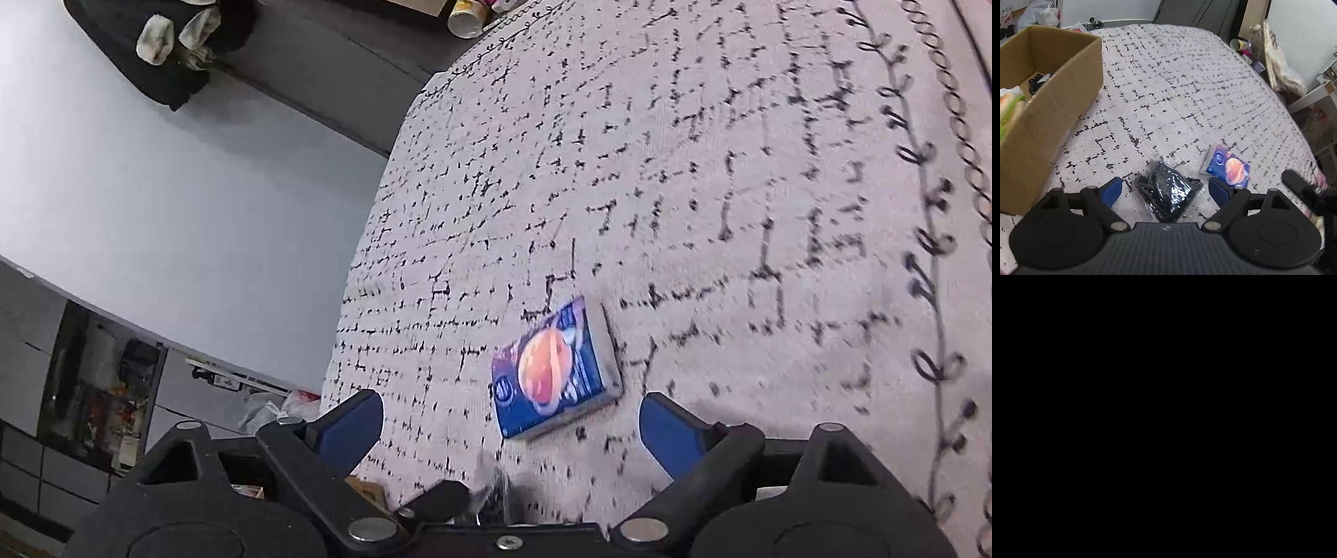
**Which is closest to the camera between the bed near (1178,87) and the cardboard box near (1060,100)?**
cardboard box

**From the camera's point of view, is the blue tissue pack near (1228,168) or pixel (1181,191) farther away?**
blue tissue pack near (1228,168)

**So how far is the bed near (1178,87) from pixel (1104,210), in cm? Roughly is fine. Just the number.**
24

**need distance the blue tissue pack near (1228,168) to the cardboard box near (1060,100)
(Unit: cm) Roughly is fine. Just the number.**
21

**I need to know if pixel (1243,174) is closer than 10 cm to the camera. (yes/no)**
no

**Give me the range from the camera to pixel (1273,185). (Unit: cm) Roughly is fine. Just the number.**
24

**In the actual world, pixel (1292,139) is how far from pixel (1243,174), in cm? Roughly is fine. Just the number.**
30

